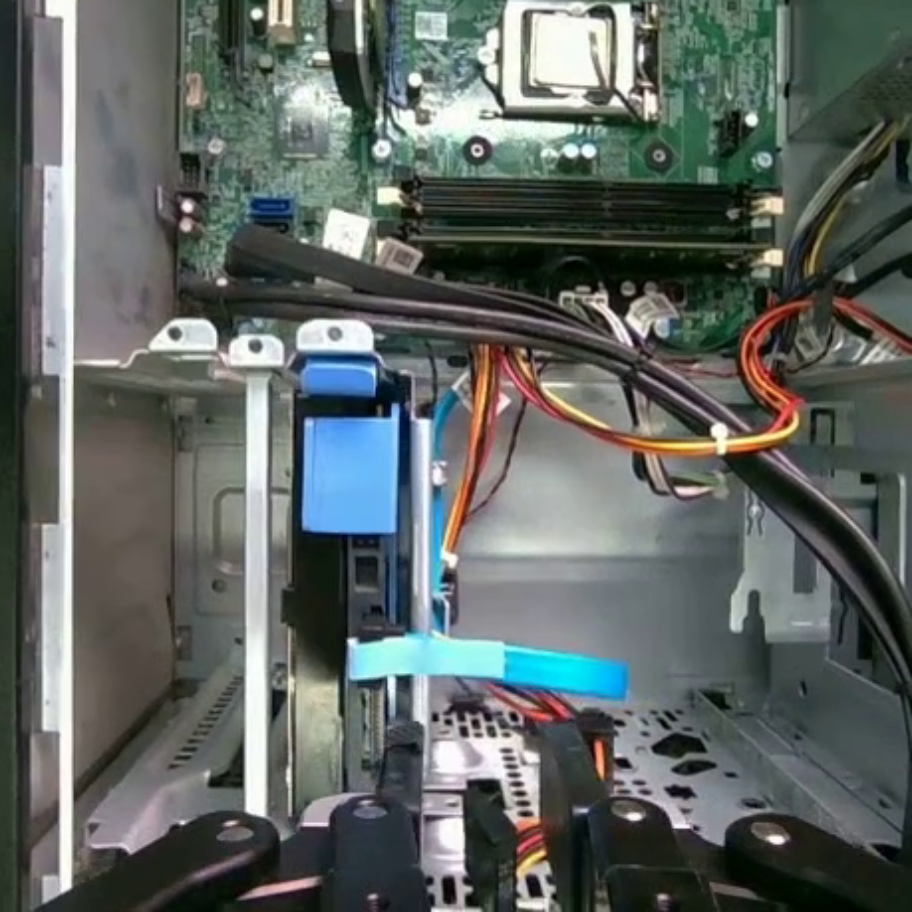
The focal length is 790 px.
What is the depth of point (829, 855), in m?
0.100
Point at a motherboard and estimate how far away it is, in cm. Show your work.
Position in the image: (539, 122)
Edges: (181, 151), (775, 151)
Apparent span = 775 - 181 = 594 px
Physical span ≈ 24.4 cm
Distance from the camera = focal length * physical span / apparent span = 790 * 24.4 / 594 = 32.5 cm
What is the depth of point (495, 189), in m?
0.311
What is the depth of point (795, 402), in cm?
25.9
